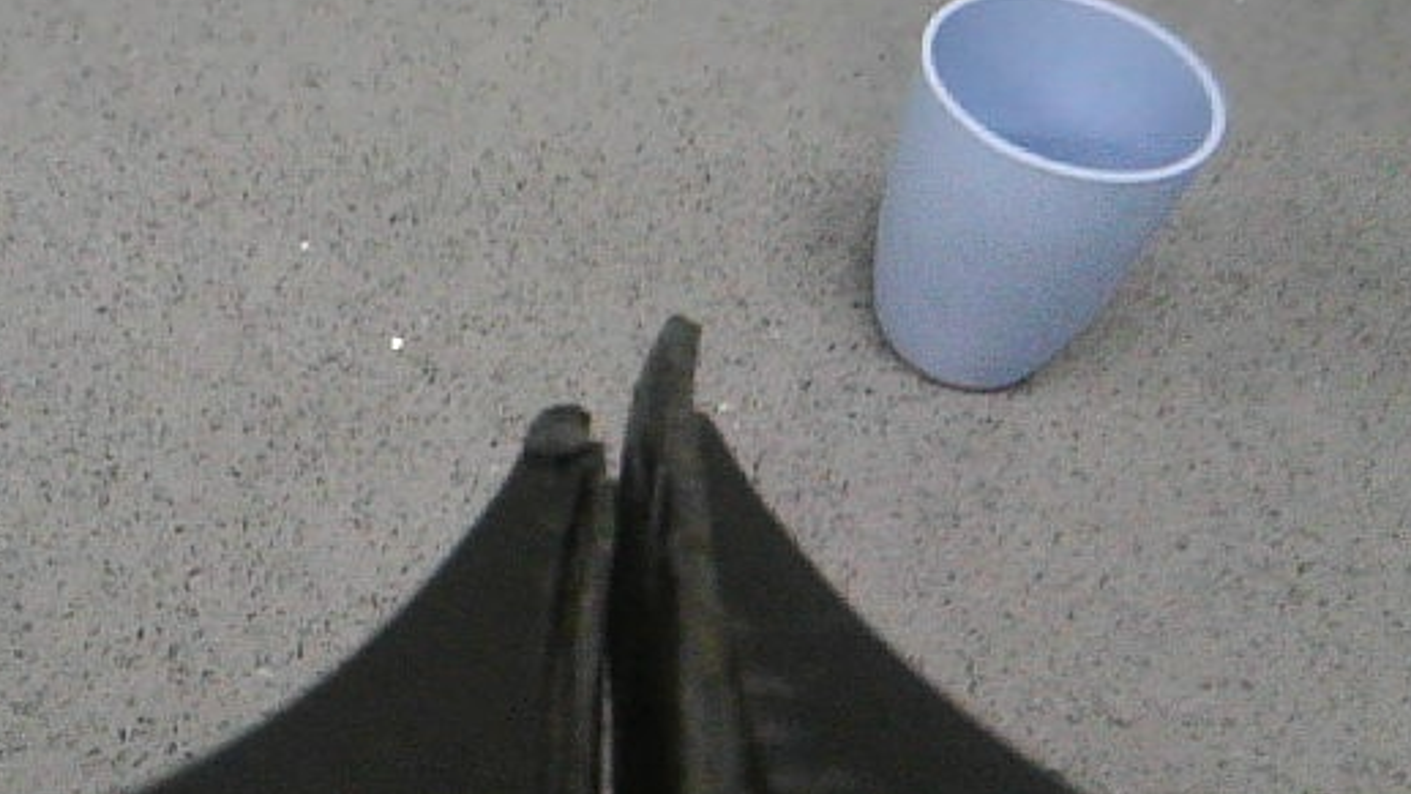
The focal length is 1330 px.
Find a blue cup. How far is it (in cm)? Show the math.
Position in the image: (1063, 118)
Endpoints: (890, 342), (1127, 8)
Size in the image = sqrt((1127 - 890)**2 + (342 - 8)**2) = 410 px
Actual size ~ 11.7 cm
Distance from the camera = focal length * actual size / size in the image = 1330 * 11.7 / 410 = 38.0 cm
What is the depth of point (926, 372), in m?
0.405
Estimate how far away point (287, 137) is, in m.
0.452
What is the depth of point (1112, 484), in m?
0.388
